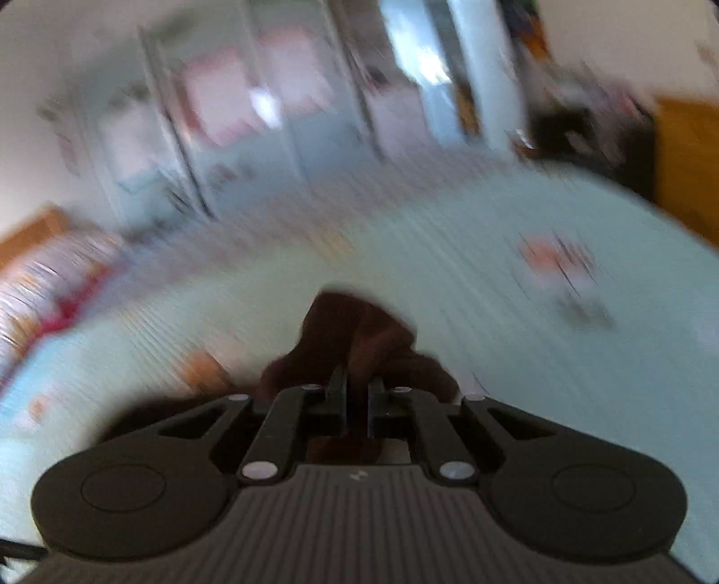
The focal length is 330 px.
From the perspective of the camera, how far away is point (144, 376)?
497 mm

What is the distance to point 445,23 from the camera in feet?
7.897

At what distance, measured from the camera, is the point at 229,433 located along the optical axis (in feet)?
0.226

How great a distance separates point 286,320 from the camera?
530 millimetres

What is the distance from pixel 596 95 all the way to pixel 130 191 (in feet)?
10.357

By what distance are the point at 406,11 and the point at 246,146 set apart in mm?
2079

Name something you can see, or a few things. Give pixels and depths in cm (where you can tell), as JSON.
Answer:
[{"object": "bedspread", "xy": [494, 292], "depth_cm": 43.6}, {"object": "dark brown fabric", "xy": [354, 332]}]

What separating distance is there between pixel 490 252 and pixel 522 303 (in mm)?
147

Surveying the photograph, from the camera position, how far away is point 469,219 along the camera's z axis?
657 mm

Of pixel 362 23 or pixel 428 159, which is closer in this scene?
pixel 428 159

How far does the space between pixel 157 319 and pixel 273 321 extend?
0.373 meters

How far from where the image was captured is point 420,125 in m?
2.130

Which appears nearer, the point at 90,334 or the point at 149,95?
the point at 90,334

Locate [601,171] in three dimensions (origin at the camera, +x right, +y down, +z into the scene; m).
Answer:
(0.959, -0.489, 1.029)

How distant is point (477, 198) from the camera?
75.1 cm

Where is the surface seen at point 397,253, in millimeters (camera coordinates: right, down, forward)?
(65, -74, 619)

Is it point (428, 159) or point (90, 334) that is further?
point (428, 159)

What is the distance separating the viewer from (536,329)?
35.3 centimetres
